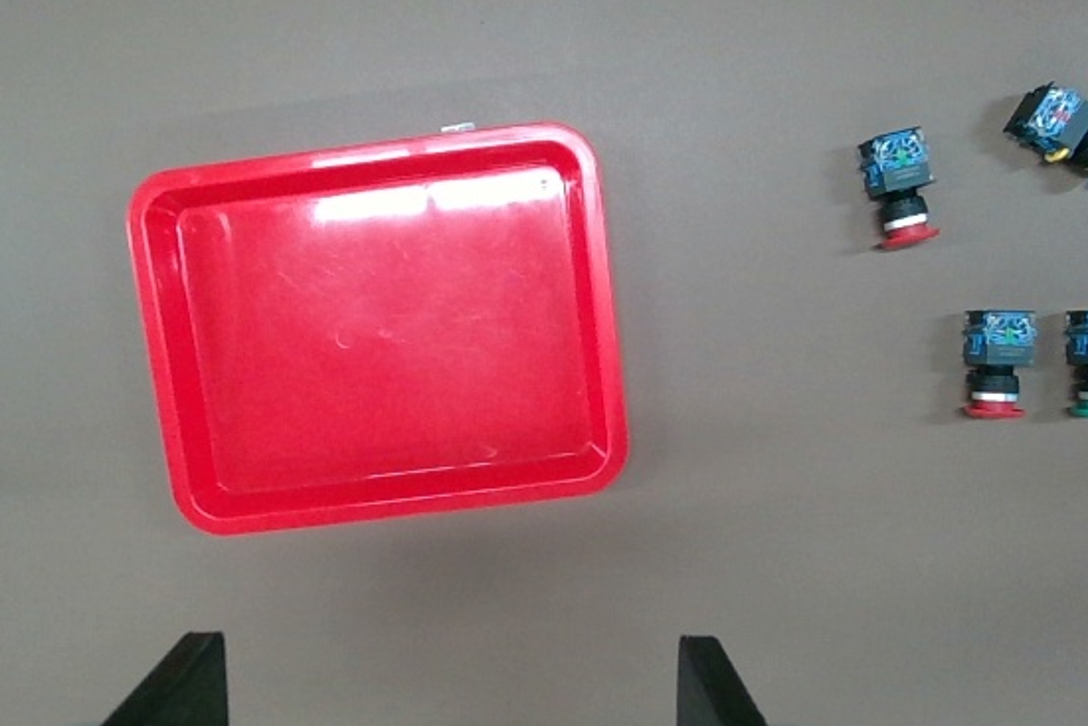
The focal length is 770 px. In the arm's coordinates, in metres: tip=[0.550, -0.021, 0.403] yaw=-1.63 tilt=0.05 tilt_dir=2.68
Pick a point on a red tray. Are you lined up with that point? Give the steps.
Red tray: pixel (380, 323)
Going straight down, the gripper lands at: (500, 370)
Error right in the image ~ -0.088 m
Error up in the image ~ 0.038 m
Image right, in the arm's axes = (cos(yaw), sin(yaw)) = (cos(-1.63), sin(-1.63)) = (-0.059, -0.998)
Image up, in the arm's axes = (-sin(yaw), cos(yaw)) = (0.998, -0.059)
Move = error right * image right + error up * image up = -0.088 * (-0.059, -0.998) + 0.038 * (0.998, -0.059) = (0.043, 0.086) m
New position = tip + move = (0.550, -0.021) + (0.043, 0.086) = (0.593, 0.065) m
Distance to move = sqrt(0.043**2 + 0.086**2) = 0.096 m
Lined up (within 0.02 m)? 0.096 >= 0.02, so no
